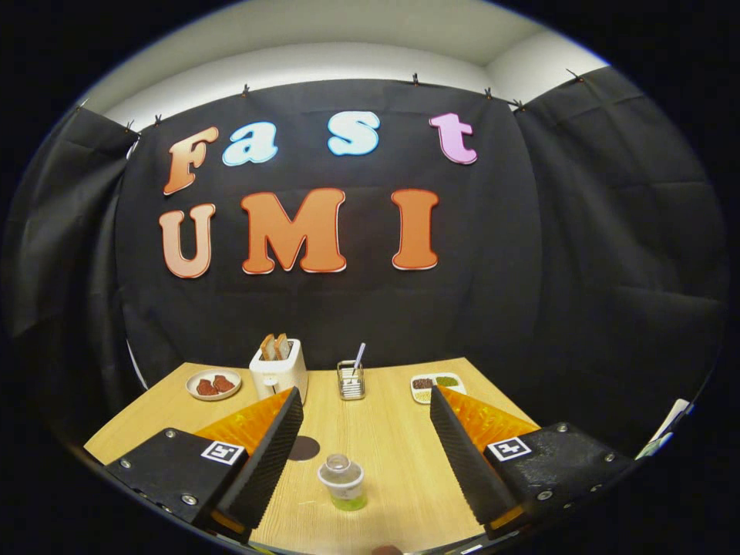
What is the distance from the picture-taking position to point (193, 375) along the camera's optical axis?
2.192 ft

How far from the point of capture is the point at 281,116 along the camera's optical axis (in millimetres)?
714

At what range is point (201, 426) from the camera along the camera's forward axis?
1.338ft

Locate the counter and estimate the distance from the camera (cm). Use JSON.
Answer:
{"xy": [390, 439], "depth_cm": 43.1}

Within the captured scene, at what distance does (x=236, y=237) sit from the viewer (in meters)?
0.742

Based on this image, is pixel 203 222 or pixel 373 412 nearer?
pixel 373 412

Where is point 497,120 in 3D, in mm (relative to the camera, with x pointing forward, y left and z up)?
(766, -542, 771)

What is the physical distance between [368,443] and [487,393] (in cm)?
36.1

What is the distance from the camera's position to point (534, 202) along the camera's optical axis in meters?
0.798

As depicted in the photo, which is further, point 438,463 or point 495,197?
point 495,197

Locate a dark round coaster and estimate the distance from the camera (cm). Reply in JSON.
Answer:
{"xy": [304, 448], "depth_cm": 39.5}

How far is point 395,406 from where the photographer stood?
56.4cm

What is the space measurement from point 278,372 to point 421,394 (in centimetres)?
37.0

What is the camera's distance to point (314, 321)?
78.3 centimetres

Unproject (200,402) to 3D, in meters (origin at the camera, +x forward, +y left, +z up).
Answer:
(0.512, 0.485, -0.404)

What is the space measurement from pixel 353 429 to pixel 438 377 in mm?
320

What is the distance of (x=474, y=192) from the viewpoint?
78.0 cm

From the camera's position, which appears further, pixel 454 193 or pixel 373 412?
pixel 454 193

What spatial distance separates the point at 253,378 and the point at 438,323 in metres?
0.594
